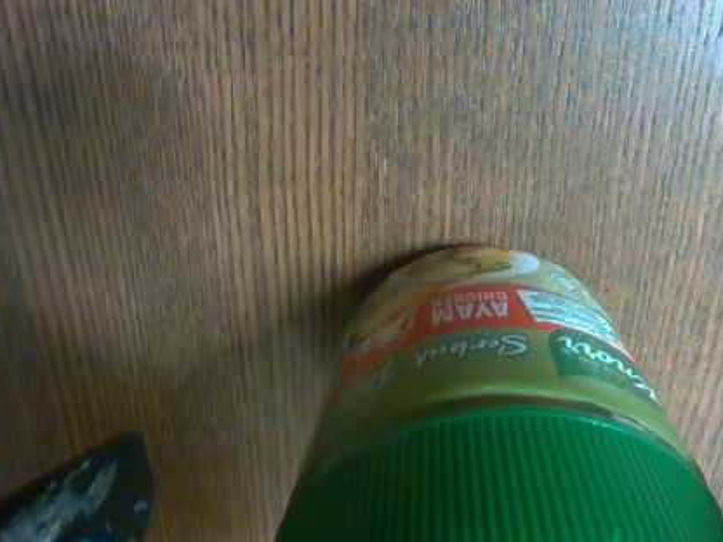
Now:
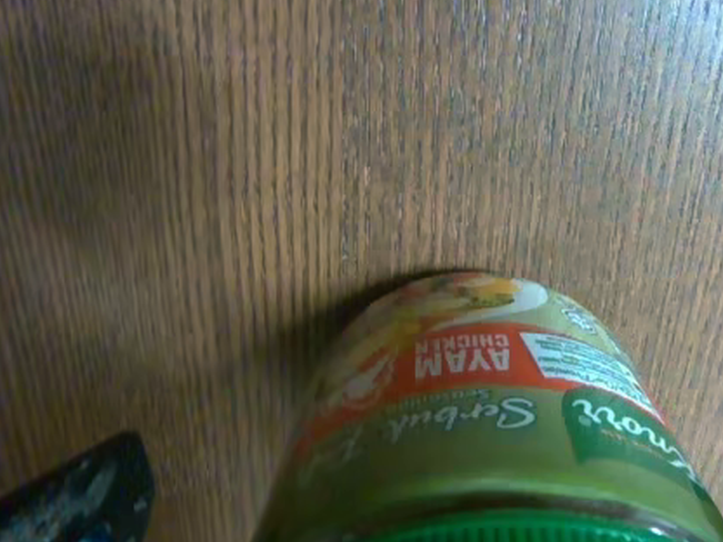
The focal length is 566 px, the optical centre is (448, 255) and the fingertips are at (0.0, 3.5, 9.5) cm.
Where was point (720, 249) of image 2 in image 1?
[688, 223]
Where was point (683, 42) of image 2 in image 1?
[651, 48]
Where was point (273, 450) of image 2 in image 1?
[305, 404]
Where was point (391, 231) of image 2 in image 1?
[407, 213]
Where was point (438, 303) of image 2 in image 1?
[448, 269]
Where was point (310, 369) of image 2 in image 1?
[337, 330]
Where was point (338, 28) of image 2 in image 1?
[360, 42]
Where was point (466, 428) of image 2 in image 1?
[474, 355]
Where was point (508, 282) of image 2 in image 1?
[506, 253]
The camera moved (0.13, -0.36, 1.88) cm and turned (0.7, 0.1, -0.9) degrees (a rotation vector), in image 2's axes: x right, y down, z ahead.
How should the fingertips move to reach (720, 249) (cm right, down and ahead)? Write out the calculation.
Match in image 1: (688, 223)
Lens distortion: small
Corrected for the turn = (688, 223) rotated by (-0.7, -0.1, 0.9) degrees = (687, 234)
Shift in x = 687 - 720 = -33 px
Pixels from centre = 687 - 448 = 239 px
Depth = (focal length * move right - pixels from centre * move ahead) / shift = (566 * 0.13 - 239 * 1.88) / (-33) = (73.58 - 449.32) / (-33) = -375.74 / (-33) = 11.4 cm
Right of the camera = (x - centre x) * depth / focal length = (720 - 448) * 11.4 / 566 = 5.5 cm
Down from the camera = (y - centre y) * depth / focal length = (249 - 255) * 11.4 / 566 = -0.1 cm
Offset = (right, down, depth) - fingertips = (5.5, -0.1, 11.4) - (0.0, 3.5, 9.5) = (5.5, -3.6, 1.9) cm
Between the fingers? no
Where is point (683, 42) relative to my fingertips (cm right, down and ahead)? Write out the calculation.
Match in image 1: (651, 48)
Lens distortion: small
Corrected for the turn = (651, 48) rotated by (-0.7, -0.1, 0.9) degrees = (652, 59)
Shift in x = 652 - 683 = -31 px
Pixels from centre = 652 - 448 = 204 px
Depth = (focal length * move right - pixels from centre * move ahead) / shift = (566 * 0.13 - 204 * 1.88) / (-31) = (73.58 - 383.52) / (-31) = -309.94 / (-31) = 10.0 cm
Right of the camera = (x - centre x) * depth / focal length = (683 - 448) * 10.0 / 566 = 4.2 cm
Down from the camera = (y - centre y) * depth / focal length = (42 - 255) * 10.0 / 566 = -3.8 cm
Offset = (right, down, depth) - fingertips = (4.2, -3.8, 10.0) - (0.0, 3.5, 9.5) = (4.2, -7.3, 0.5) cm
Between the fingers? no
